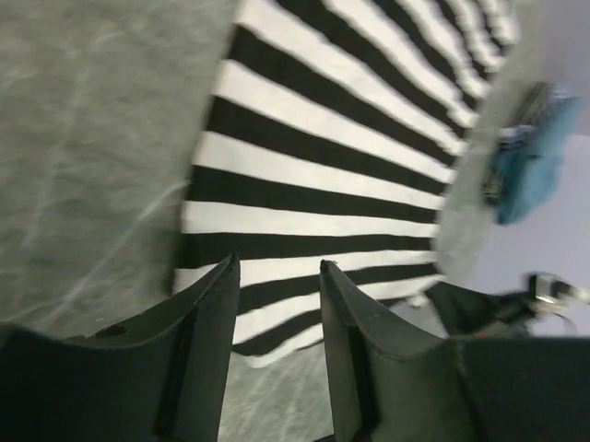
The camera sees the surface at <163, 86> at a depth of 17.0 centimetres.
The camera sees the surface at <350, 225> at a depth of 34.0 centimetres.
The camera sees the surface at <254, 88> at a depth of 20.9 centimetres.
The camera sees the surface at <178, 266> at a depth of 21.2 centimetres.
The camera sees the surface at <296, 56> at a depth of 22.3 centimetres.
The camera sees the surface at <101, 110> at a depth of 15.4 centimetres.
